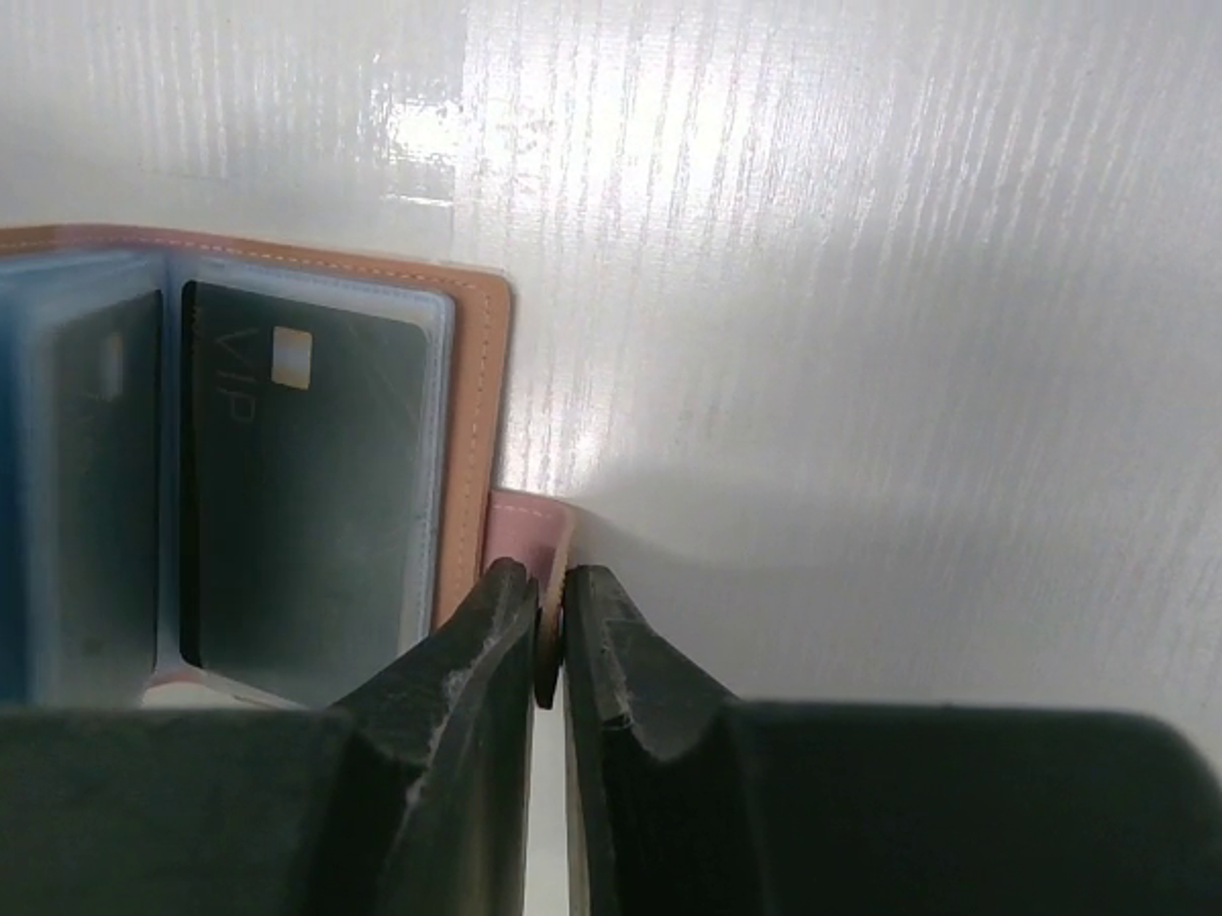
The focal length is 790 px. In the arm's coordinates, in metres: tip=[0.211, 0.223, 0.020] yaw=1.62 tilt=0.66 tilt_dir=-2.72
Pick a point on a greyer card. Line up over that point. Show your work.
Greyer card: pixel (90, 480)
Going straight down, the gripper lands at: (562, 582)
Error right in the image ≈ -0.074 m
Error up in the image ≈ 0.023 m
Image right, in the arm's axes = (cos(yaw), sin(yaw)) = (cos(1.62), sin(1.62)) = (-0.049, 0.999)
Image up, in the arm's axes = (-sin(yaw), cos(yaw)) = (-0.999, -0.049)
Move = error right × image right + error up × image up = -0.074 × (-0.049, 0.999) + 0.023 × (-0.999, -0.049) = (-0.019, -0.075) m
New position = tip + move = (0.211, 0.223) + (-0.019, -0.075) = (0.192, 0.148) m
Length of the move = √((-0.019)² + (-0.075)²) = 0.077 m
Lined up already (within 0.02 m)? 0.077 ≥ 0.02, so no
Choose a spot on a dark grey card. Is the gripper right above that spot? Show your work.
Dark grey card: pixel (307, 492)
Going straight down, the gripper lands at: (562, 582)
Error right in the image ≈ -0.045 m
Error up in the image ≈ 0.017 m
Image right, in the arm's axes = (cos(yaw), sin(yaw)) = (cos(1.62), sin(1.62)) = (-0.049, 0.999)
Image up, in the arm's axes = (-sin(yaw), cos(yaw)) = (-0.999, -0.049)
Move = error right × image right + error up × image up = -0.045 × (-0.049, 0.999) + 0.017 × (-0.999, -0.049) = (-0.015, -0.046) m
New position = tip + move = (0.211, 0.223) + (-0.015, -0.046) = (0.196, 0.177) m
Length of the move = √((-0.015)² + (-0.046)²) = 0.048 m
Lined up (within 0.02 m)? 0.048 ≥ 0.02, so no
